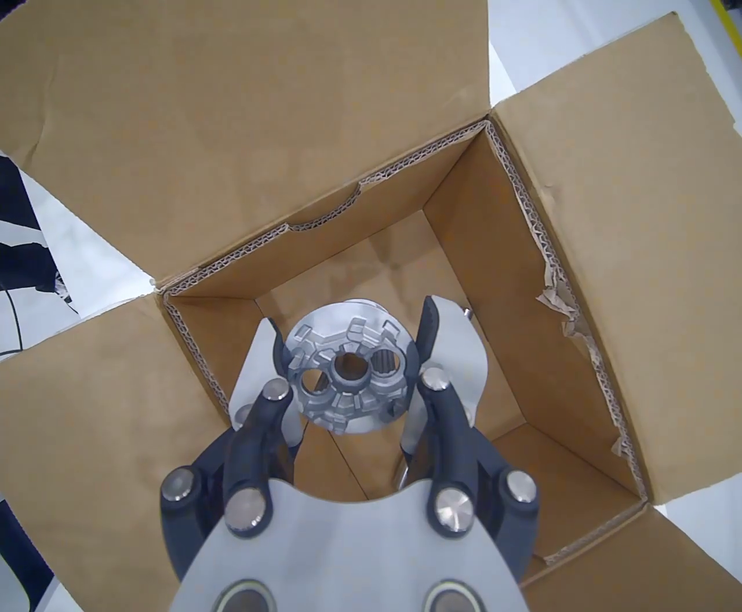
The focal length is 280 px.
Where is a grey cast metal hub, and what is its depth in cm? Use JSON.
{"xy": [362, 398], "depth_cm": 10.5}
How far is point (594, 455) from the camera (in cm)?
22.9
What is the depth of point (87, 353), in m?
0.14
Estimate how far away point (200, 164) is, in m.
0.13
